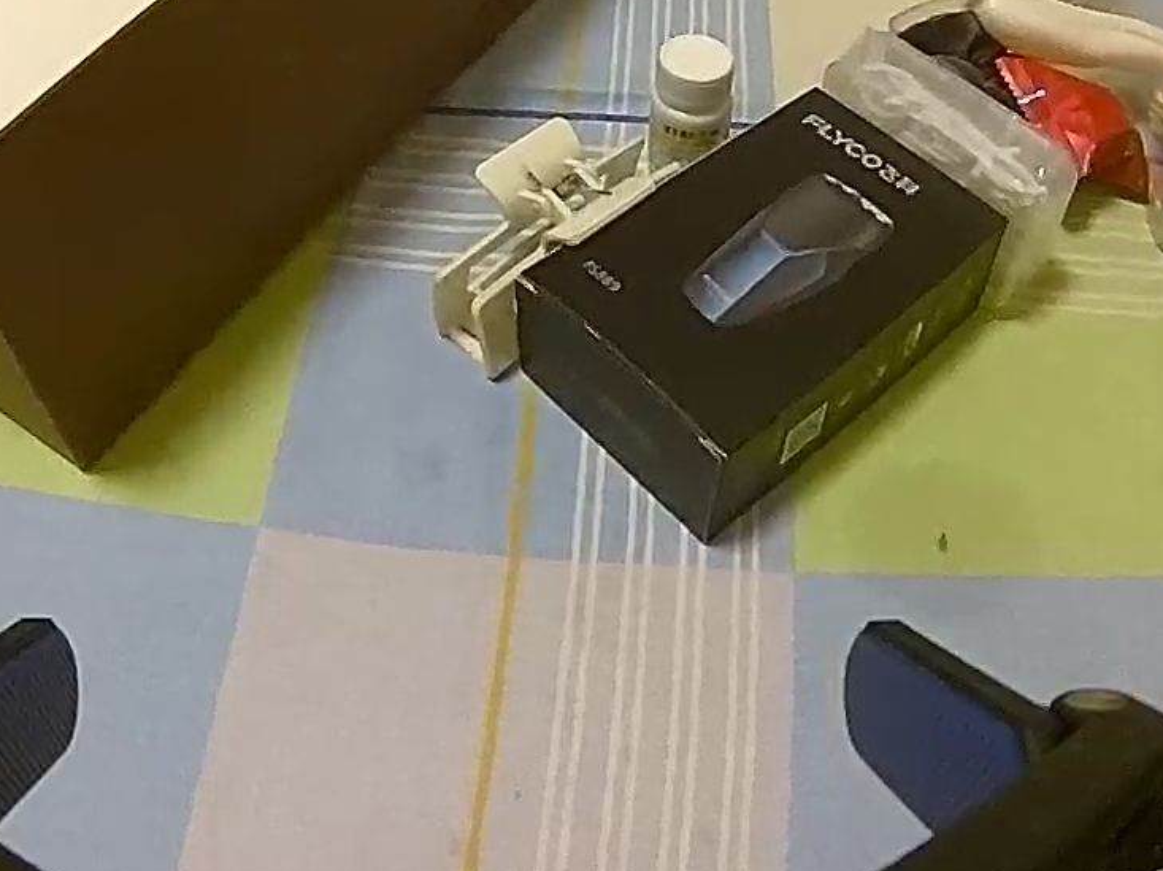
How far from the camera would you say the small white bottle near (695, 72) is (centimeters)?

36.7 centimeters

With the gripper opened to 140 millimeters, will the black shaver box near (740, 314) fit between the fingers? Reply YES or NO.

YES

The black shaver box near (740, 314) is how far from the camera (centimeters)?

30.6 centimeters

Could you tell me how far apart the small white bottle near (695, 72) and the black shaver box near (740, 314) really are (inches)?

3.9 inches

